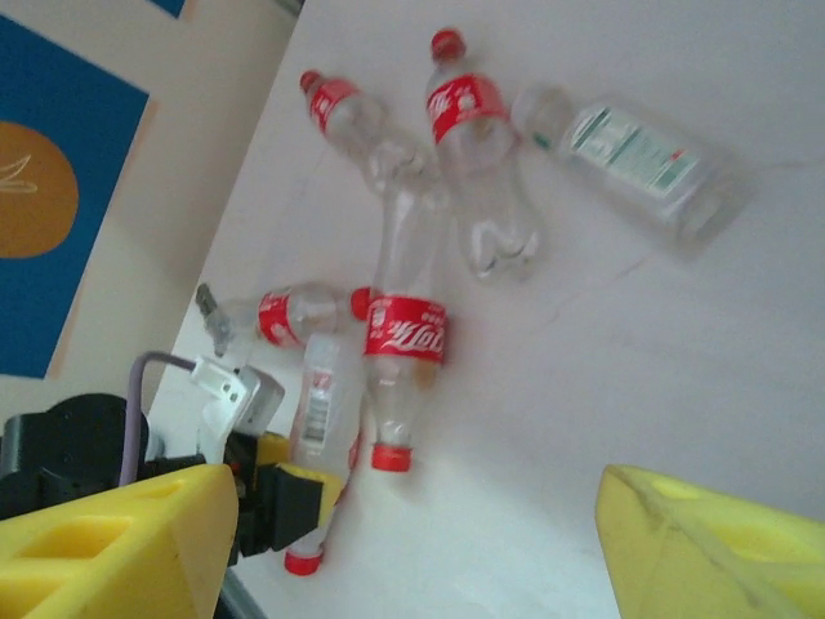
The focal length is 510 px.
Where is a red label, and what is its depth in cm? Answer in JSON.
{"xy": [468, 97], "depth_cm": 38.6}
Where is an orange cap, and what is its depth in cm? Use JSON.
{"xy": [447, 45], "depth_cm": 43.9}
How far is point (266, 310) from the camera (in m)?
0.481
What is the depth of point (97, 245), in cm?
68.1
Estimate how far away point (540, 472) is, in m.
0.334
